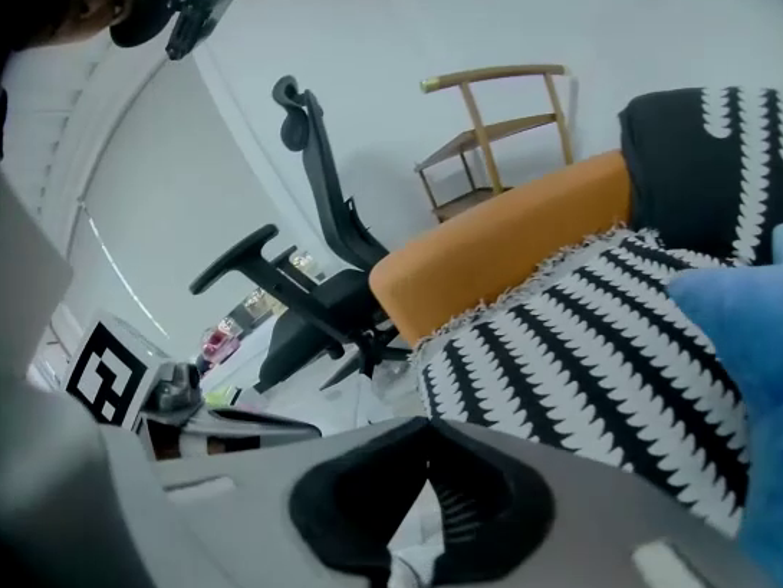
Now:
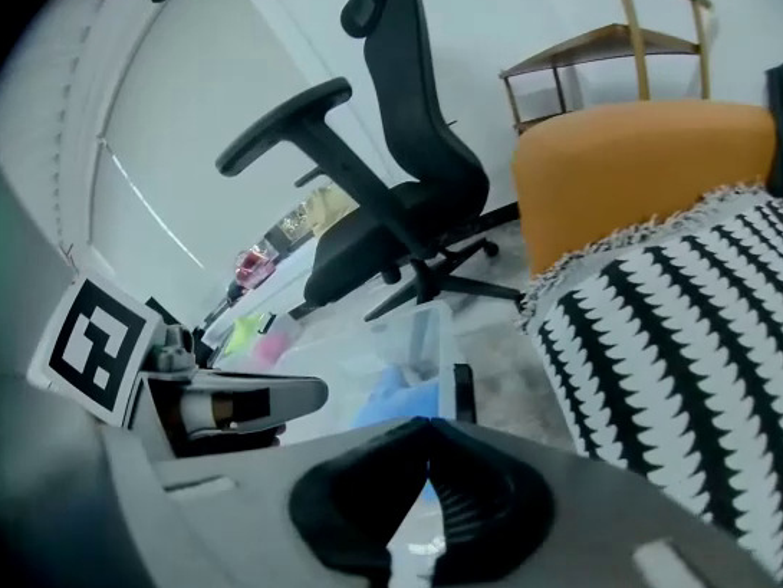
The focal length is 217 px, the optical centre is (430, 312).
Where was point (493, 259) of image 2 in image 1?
hidden
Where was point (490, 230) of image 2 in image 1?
hidden
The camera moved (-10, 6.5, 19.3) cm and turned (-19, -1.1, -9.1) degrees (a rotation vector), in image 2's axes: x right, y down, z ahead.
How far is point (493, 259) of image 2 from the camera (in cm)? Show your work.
Match in image 1: hidden, so can't triangulate
Estimated depth ≈ 94.5 cm
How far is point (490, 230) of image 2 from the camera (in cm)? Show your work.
Match in image 1: hidden, so can't triangulate
Estimated depth ≈ 110.2 cm
